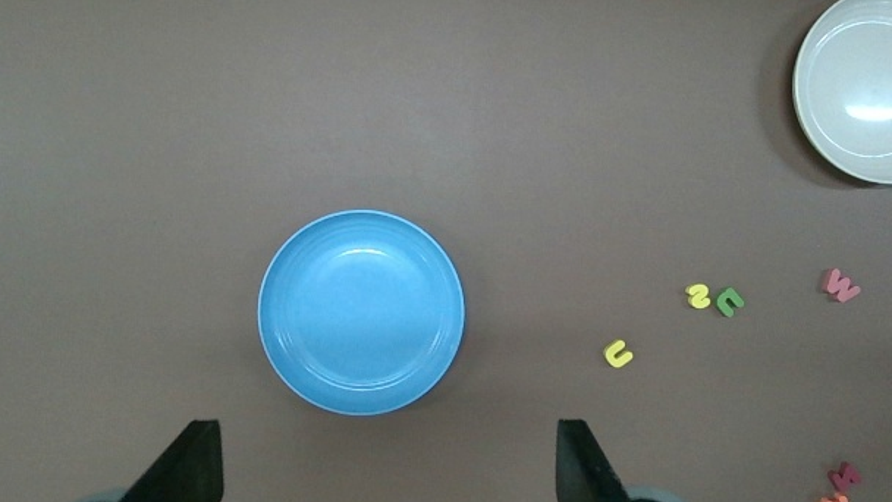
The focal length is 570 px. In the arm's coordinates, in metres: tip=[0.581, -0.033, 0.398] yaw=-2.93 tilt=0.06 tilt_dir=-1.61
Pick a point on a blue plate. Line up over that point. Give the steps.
Blue plate: pixel (361, 301)
Where the gripper would land: (411, 266)
Error right in the image ≈ -0.050 m
Error up in the image ≈ -0.033 m
Image right, in the arm's axes = (cos(yaw), sin(yaw)) = (cos(-2.93), sin(-2.93)) = (-0.978, -0.210)
Image up, in the arm's axes = (-sin(yaw), cos(yaw)) = (0.210, -0.978)
Move = error right * image right + error up * image up = -0.050 * (-0.978, -0.210) + (-0.033) * (0.210, -0.978) = (0.042, 0.043) m
New position = tip + move = (0.581, -0.033) + (0.042, 0.043) = (0.623, 0.010) m
Distance to move = sqrt(0.042^2 + 0.043^2) = 0.060 m
Lined up already (within 0.02 m)? 0.060 >= 0.02, so no
